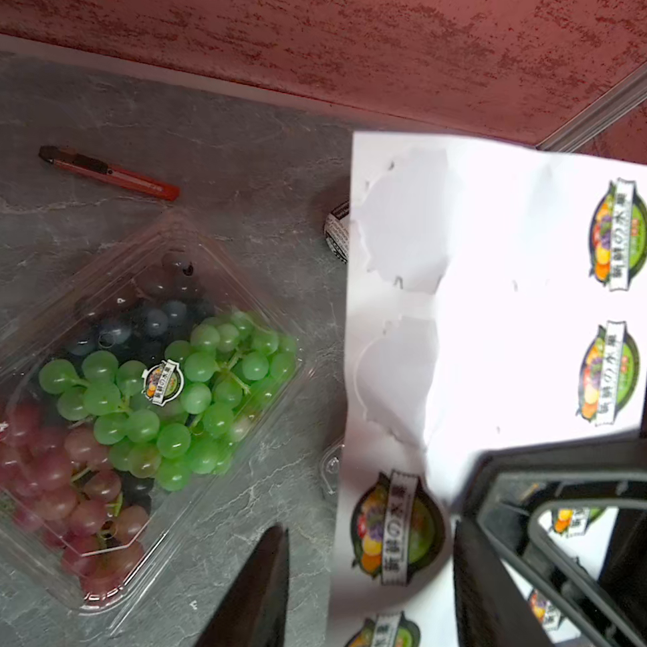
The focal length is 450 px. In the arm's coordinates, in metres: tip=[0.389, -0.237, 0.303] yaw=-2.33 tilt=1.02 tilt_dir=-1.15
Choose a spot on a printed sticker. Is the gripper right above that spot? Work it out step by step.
Printed sticker: at (394, 526)
Spot straight below the gripper: (372, 543)
Error right in the image ≈ 0.001 m
Error up in the image ≈ 0.004 m
Image right, in the arm's axes = (cos(yaw), sin(yaw)) = (cos(-2.33), sin(-2.33)) = (-0.688, -0.725)
Image up, in the arm's axes = (-sin(yaw), cos(yaw)) = (0.725, -0.688)
Move = error right × image right + error up × image up = 0.001 × (-0.688, -0.725) + 0.004 × (0.725, -0.688) = (0.002, -0.003) m
New position = tip + move = (0.389, -0.237) + (0.002, -0.003) = (0.391, -0.240) m
Distance to move = √(0.002² + (-0.003)²) = 0.004 m
Lined up (within 0.02 m)? 0.004 < 0.02, so yes
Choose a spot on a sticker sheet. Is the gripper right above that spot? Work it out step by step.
Sticker sheet: at (497, 281)
Spot straight below the gripper: (372, 543)
Error right in the image ≈ 0.005 m
Error up in the image ≈ 0.043 m
Image right, in the arm's axes = (cos(yaw), sin(yaw)) = (cos(-2.33), sin(-2.33)) = (-0.688, -0.725)
Image up, in the arm's axes = (-sin(yaw), cos(yaw)) = (0.725, -0.688)
Move = error right × image right + error up × image up = 0.005 × (-0.688, -0.725) + 0.043 × (0.725, -0.688) = (0.028, -0.033) m
New position = tip + move = (0.389, -0.237) + (0.028, -0.033) = (0.417, -0.270) m
Distance to move = √(0.028² + (-0.033)²) = 0.043 m
Lined up (within 0.02 m)? 0.043 ≥ 0.02, so no
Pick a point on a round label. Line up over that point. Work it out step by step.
Round label: at (162, 380)
Spot straight below the gripper: (372, 543)
Error right in the image ≈ -0.026 m
Error up in the image ≈ 0.074 m
Image right, in the arm's axes = (cos(yaw), sin(yaw)) = (cos(-2.33), sin(-2.33)) = (-0.688, -0.725)
Image up, in the arm's axes = (-sin(yaw), cos(yaw)) = (0.725, -0.688)
Move = error right × image right + error up × image up = -0.026 × (-0.688, -0.725) + 0.074 × (0.725, -0.688) = (0.072, -0.032) m
New position = tip + move = (0.389, -0.237) + (0.072, -0.032) = (0.461, -0.269) m
Distance to move = √(0.072² + (-0.032)²) = 0.079 m
Lined up before moving (within 0.02 m)? 0.079 ≥ 0.02, so no
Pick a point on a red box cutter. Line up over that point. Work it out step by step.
Red box cutter: at (109, 172)
Spot straight below the gripper: (372, 543)
Error right in the image ≈ -0.085 m
Error up in the image ≈ 0.247 m
Image right, in the arm's axes = (cos(yaw), sin(yaw)) = (cos(-2.33), sin(-2.33)) = (-0.688, -0.725)
Image up, in the arm's axes = (-sin(yaw), cos(yaw)) = (0.725, -0.688)
Move = error right × image right + error up × image up = -0.085 × (-0.688, -0.725) + 0.247 × (0.725, -0.688) = (0.238, -0.108) m
New position = tip + move = (0.389, -0.237) + (0.238, -0.108) = (0.627, -0.345) m
Distance to move = √(0.238² + (-0.108)²) = 0.261 m
Lined up before moving (within 0.02 m)? 0.261 ≥ 0.02, so no
